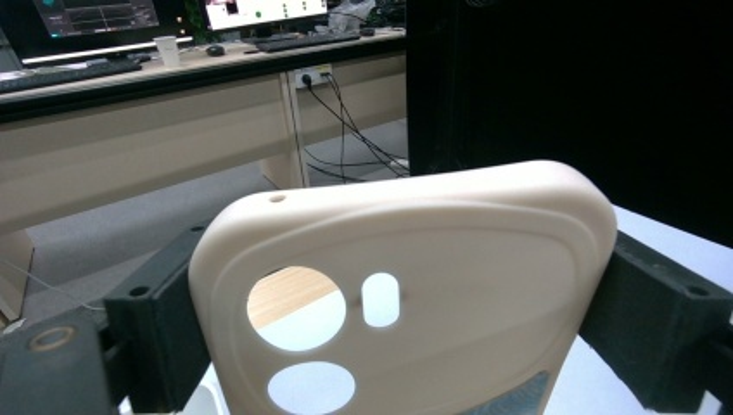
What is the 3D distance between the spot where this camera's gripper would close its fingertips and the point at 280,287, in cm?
38.5

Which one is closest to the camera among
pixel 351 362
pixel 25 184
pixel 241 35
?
pixel 351 362

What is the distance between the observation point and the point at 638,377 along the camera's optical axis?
7.3 cm

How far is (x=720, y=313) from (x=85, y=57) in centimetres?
193.7

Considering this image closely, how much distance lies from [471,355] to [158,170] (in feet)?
5.276

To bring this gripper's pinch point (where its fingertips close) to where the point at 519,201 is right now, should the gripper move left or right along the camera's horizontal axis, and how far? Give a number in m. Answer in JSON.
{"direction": "right", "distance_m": 0.019}

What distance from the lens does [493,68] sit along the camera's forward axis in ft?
4.176

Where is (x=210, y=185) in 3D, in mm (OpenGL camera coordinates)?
(-924, 132, -2222)

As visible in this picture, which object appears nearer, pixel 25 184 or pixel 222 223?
pixel 222 223

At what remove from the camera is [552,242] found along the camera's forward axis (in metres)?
0.073

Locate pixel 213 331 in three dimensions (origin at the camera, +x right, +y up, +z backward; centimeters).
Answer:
(-3.0, -2.4, -7.4)

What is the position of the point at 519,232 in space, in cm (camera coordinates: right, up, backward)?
(2.9, -0.5, -7.1)

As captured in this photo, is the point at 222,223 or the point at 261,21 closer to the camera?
the point at 222,223

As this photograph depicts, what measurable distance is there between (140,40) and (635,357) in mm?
1916

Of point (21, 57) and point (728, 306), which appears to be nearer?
point (728, 306)

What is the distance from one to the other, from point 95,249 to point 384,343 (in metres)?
2.086

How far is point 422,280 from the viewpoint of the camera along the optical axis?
0.241 ft

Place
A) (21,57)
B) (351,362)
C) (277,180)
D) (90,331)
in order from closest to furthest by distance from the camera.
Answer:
(90,331) → (351,362) → (21,57) → (277,180)

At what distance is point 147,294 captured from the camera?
0.063m

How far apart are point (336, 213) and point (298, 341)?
0.338m

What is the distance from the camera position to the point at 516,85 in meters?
1.228

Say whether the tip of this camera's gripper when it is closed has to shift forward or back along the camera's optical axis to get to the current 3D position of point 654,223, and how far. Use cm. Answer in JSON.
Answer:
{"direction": "forward", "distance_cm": 37.9}

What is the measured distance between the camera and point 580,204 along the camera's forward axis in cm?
7.0

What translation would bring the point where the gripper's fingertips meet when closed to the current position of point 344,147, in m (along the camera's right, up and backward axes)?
(-0.143, 0.393, -2.289)

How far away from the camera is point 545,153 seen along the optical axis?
3.999 ft

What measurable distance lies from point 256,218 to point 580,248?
6.3 centimetres

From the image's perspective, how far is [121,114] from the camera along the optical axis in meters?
1.301
